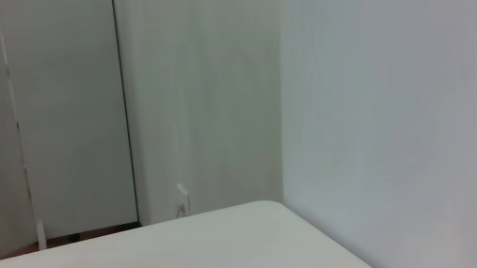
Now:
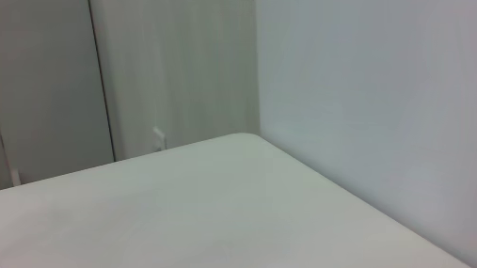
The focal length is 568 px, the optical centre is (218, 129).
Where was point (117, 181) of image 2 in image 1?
[142, 246]
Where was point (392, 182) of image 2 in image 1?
[411, 260]
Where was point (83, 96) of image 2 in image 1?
[110, 151]
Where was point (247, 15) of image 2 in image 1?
[272, 83]
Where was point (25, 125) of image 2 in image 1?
[53, 178]
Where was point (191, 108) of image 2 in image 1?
[215, 168]
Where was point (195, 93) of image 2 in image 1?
[219, 154]
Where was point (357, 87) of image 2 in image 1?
[377, 165]
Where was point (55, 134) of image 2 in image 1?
[81, 188]
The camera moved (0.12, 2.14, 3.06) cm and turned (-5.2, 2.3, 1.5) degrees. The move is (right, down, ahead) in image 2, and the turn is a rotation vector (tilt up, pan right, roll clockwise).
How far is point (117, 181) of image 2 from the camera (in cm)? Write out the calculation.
In image 1: (142, 246)
Lens distortion: small
Corrected for the turn = (142, 246) rotated by (5.2, -2.3, -1.5) degrees = (122, 196)
Shift in y = 196 - 181 = 15 px
Pixels from centre = 196 - 129 = 67 px
Depth = (focal length * move down - pixels from centre * move ahead) / shift = (568 * 2.14 - 67 * 3.06) / 15 = (1215.52 - 205.02) / 15 = 1010.5 / 15 = 67.4 cm
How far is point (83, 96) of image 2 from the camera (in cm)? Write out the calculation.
In image 1: (110, 151)
Lens distortion: small
Corrected for the turn = (110, 151) rotated by (5.2, -2.3, -1.5) degrees = (86, 103)
Shift in y = 103 - 96 = 7 px, too small to triangulate
Depth by eye ≈ 214.2 cm
